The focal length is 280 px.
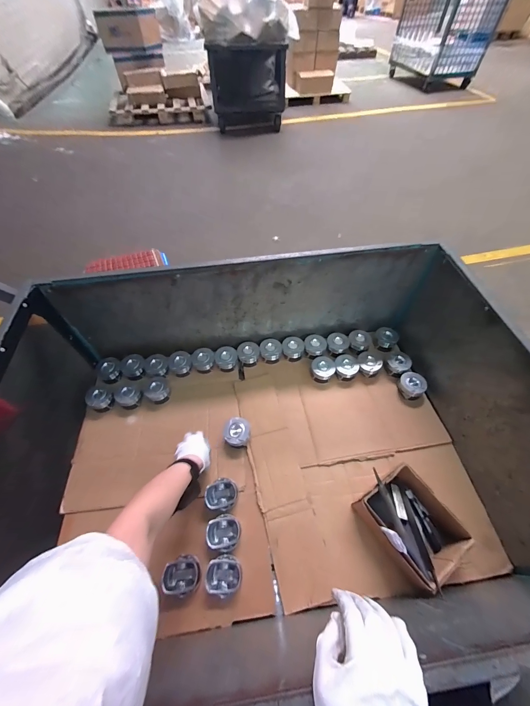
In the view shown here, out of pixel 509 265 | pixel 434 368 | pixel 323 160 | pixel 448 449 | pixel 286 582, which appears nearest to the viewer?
pixel 286 582

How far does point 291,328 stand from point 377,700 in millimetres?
809

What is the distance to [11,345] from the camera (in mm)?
595

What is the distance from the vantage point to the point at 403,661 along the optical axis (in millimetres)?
302

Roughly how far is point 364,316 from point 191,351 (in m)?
0.606

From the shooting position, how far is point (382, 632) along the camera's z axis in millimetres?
319

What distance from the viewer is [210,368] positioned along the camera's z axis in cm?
92.9

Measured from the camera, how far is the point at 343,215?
1.976 meters

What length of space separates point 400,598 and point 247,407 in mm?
548

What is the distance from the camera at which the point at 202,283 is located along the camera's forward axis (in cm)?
75.1

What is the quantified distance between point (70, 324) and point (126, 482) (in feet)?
1.516

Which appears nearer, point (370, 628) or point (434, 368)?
point (370, 628)

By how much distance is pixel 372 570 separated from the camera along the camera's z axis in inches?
24.32

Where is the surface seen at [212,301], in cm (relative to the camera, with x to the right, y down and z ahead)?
(-14.9, -14.7, 80.7)

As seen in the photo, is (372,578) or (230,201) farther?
(230,201)

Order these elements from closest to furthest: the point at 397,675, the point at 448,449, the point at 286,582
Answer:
the point at 397,675 < the point at 286,582 < the point at 448,449

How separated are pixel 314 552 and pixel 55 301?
87.3cm

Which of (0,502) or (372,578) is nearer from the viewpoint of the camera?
(372,578)

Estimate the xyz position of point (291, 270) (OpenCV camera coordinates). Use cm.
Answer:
(7.1, -22.4, 76.2)

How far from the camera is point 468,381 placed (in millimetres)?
712

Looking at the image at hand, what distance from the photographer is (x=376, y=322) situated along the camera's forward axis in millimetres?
996

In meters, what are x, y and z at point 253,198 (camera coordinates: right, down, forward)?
(-0.084, -1.130, 2.053)

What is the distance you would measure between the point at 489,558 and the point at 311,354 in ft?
2.155
